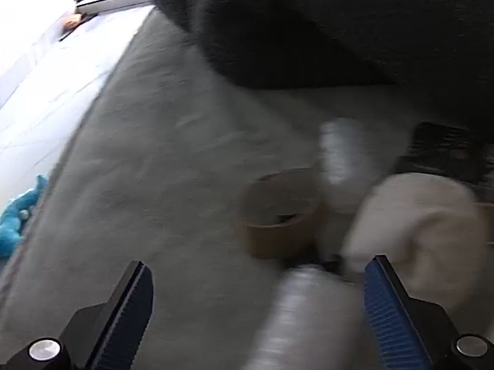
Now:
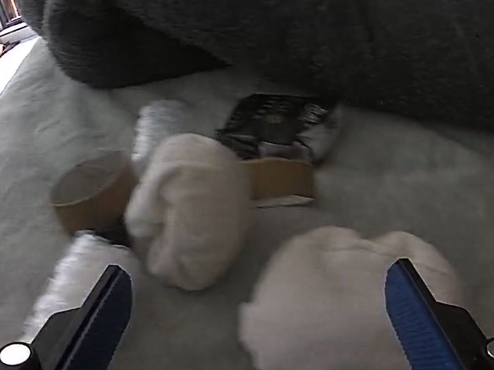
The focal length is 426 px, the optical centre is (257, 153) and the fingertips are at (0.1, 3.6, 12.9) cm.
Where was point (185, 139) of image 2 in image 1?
[431, 181]
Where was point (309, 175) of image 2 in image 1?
out of view
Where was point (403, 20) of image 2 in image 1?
out of view
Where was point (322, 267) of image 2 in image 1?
out of view
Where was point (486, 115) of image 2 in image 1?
out of view
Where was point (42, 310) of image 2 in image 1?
[268, 351]
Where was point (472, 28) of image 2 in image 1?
out of view
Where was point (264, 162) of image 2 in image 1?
[484, 207]
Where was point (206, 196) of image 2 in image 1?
[463, 246]
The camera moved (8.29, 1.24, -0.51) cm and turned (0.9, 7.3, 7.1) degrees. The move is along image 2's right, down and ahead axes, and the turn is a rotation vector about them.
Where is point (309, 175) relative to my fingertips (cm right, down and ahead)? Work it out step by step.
Match in image 1: out of view, so can't triangulate
Depth ≈ 21.2 cm
Right of the camera = (x − centre x) × depth ÷ focal length = (309 − 257) × 21.2 ÷ 426 = 2.6 cm
Down from the camera = (y − centre y) × depth ÷ focal length = (175 − 153) × 21.2 ÷ 426 = 1.1 cm
Offset = (right, down, depth) − fingertips = (2.6, 1.1, 21.2) − (0.1, 3.6, 12.9) = (2.5, -2.5, 8.3) cm
Would closing now pinch that exact spot? no
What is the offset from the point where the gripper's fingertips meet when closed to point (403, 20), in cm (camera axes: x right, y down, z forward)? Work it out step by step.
Match in image 1: out of view, so can't triangulate
Depth ≈ 24.9 cm
Right of the camera ≈ 9.2 cm
Down from the camera ≈ -8.4 cm
Offset = (right, down, depth) − fingertips = (9.2, -8.4, 24.9) − (0.1, 3.6, 12.9) = (9.1, -12.0, 12.0) cm
Would closing now pinch that exact spot? no
